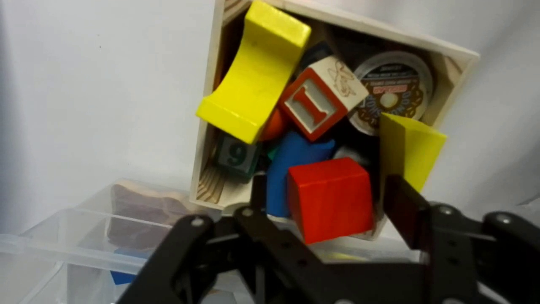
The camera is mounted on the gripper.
[request] With an aperture of 5 centimeters, is the gripper too narrow for the red-and-cream letter cube at pixel (327, 91)?
[reply] no
[request] How must the blue block at pixel (298, 152) translate in the camera frame (left/right, up/down, forward/back) to arrive where the red-and-cream letter cube at pixel (327, 91) is? Roughly is fine.
[reply] right 1 centimeter, up 3 centimeters, back 3 centimeters
[request] which direction does the red block at pixel (329, 188) need to be dragged to reach the yellow arch-shaped block at pixel (237, 107), right or left?
[reply] left
[request] is a 2 centimeters opening between the fingers wide enough for the red block at pixel (329, 188)?
[reply] no
[request] To be placed on the yellow arch-shaped block at pixel (237, 107), does the red block at pixel (329, 188) have to go down or up in the frame?
[reply] up
